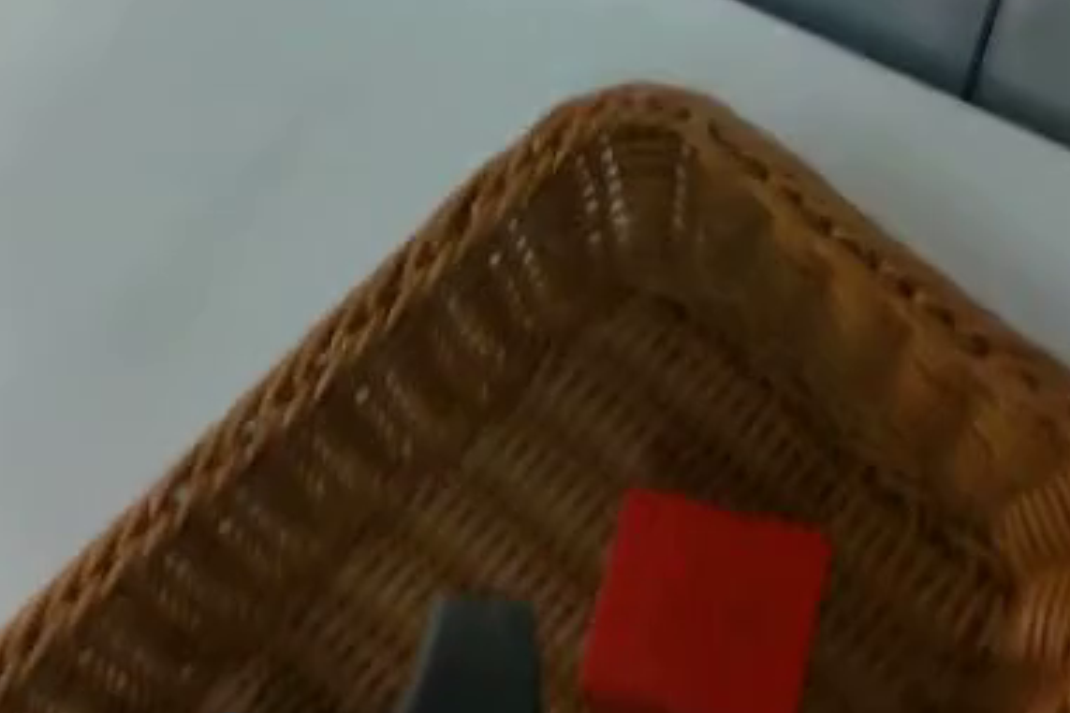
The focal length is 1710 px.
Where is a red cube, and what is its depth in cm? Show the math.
Position in the image: (700, 644)
Opposite edges: (599, 599), (810, 648)
Size in pixels = sqrt((810 - 599)**2 + (648 - 599)**2) = 217 px
Actual size ~ 4.8 cm
Depth = focal length * actual size / size in pixels = 1710 * 4.8 / 217 = 37.8 cm
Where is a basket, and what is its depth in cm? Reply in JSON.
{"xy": [644, 307], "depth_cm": 47.5}
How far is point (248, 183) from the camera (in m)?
0.525
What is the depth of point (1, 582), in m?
0.491
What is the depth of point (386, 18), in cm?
53.9
